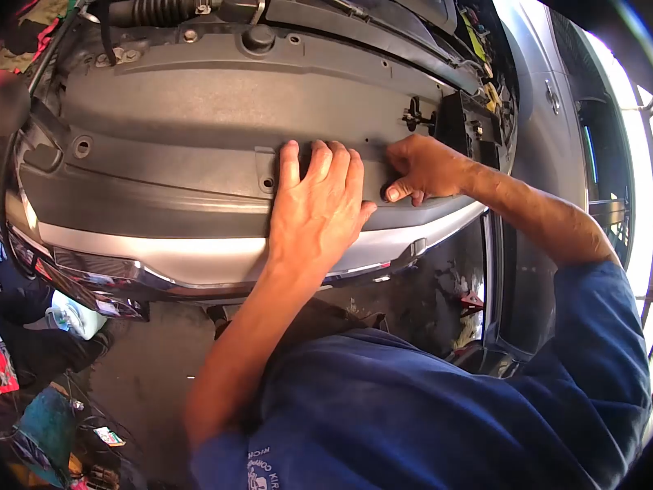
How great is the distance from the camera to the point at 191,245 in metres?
0.210

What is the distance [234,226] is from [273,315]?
94 mm

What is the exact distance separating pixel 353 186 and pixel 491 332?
2.145m

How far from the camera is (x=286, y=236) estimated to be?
0.233 m

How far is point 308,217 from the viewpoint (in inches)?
9.01

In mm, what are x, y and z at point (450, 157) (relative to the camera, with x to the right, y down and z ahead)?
(140, -98, 245)

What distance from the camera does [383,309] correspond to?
174.8 cm

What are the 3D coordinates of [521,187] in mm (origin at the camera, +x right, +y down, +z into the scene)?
(211, -61, 203)

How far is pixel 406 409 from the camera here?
0.525 feet

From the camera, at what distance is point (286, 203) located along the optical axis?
0.224 meters

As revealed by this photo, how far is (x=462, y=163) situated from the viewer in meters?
0.239

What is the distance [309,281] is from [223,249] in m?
0.090

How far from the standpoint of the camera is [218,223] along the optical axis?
8.49 inches

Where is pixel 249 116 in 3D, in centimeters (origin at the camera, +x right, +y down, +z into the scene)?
(-8.0, -13.5, 22.9)

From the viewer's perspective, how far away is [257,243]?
252 mm
